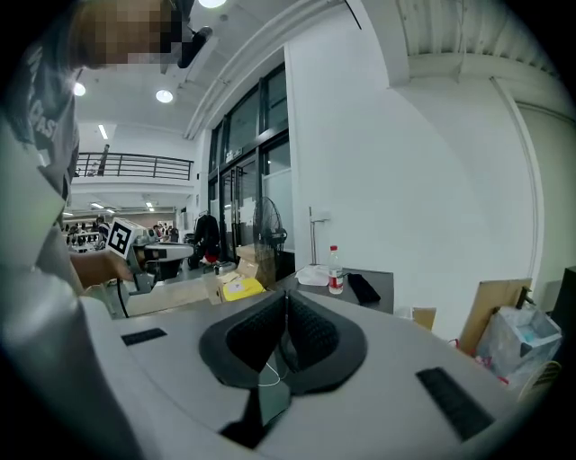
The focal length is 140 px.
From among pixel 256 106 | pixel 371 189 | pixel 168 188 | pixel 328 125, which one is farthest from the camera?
pixel 168 188

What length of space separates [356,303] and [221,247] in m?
3.494

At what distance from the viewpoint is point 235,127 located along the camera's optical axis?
10.112 feet

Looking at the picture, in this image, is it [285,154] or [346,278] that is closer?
[346,278]

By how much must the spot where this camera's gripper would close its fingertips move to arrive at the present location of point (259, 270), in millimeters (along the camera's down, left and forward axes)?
(517, 352, 1577)

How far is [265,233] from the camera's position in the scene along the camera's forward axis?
1.324 m

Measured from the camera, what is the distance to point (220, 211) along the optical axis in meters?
3.335

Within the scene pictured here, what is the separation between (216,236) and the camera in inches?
125.29

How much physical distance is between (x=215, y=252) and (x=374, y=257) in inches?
129.54

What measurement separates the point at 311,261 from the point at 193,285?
2.476 metres

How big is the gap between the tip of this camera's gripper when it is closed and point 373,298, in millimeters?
569

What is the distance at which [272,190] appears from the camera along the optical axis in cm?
215.1

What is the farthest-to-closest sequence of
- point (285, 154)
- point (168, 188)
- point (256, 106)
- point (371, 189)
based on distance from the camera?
point (168, 188) → point (256, 106) → point (285, 154) → point (371, 189)

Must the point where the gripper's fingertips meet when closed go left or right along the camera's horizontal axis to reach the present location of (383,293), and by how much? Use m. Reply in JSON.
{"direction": "right", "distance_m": 0.440}

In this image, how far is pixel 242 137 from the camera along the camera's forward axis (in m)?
2.833

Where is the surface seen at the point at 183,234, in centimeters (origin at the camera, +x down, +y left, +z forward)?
(27.5, 382.7, 428.6)

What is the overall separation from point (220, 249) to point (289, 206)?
94.99 inches

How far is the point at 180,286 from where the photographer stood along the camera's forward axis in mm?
2188

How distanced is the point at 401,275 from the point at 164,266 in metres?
1.315

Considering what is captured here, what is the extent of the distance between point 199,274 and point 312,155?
3418 millimetres

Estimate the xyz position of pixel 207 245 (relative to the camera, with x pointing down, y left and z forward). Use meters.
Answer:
(0.458, 1.911, 2.966)

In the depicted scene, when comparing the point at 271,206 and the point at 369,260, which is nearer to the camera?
the point at 369,260

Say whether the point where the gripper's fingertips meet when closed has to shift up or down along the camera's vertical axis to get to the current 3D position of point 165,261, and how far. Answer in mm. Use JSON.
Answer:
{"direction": "down", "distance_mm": 23}

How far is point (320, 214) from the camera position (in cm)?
124.9

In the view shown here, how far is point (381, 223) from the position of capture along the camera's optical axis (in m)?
0.924

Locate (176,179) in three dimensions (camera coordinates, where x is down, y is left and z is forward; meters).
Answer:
(-1.724, 4.020, 4.006)

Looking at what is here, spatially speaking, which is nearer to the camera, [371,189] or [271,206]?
[371,189]
